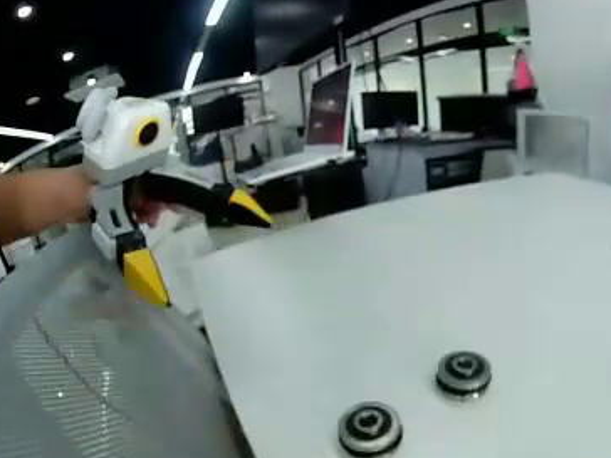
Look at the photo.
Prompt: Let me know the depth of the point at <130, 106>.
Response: Maybe 25.7 cm.

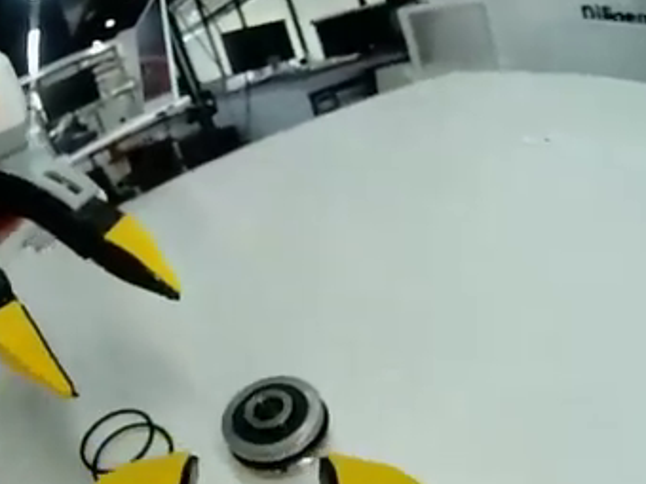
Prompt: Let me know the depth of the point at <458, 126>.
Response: Maybe 49.7 cm.

